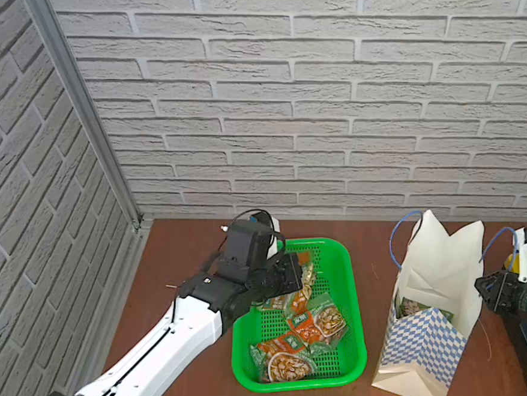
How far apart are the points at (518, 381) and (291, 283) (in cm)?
56.0
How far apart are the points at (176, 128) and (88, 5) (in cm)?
29.1
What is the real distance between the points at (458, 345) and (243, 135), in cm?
70.1
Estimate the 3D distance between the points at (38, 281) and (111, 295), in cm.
27.7
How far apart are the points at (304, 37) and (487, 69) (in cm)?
39.8
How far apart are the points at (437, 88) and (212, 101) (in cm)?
50.9
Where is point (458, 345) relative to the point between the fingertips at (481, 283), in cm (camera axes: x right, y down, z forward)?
-5.4, 9.8, -4.4
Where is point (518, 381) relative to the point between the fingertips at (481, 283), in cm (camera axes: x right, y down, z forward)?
14.5, 21.8, 17.6
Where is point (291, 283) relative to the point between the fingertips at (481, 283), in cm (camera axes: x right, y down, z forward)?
-32.8, -0.1, -2.8
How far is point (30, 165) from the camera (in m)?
0.814
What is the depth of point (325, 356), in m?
0.960
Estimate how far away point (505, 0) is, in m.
0.830
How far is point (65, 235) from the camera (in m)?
0.937
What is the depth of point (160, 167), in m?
1.135
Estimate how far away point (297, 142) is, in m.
1.084
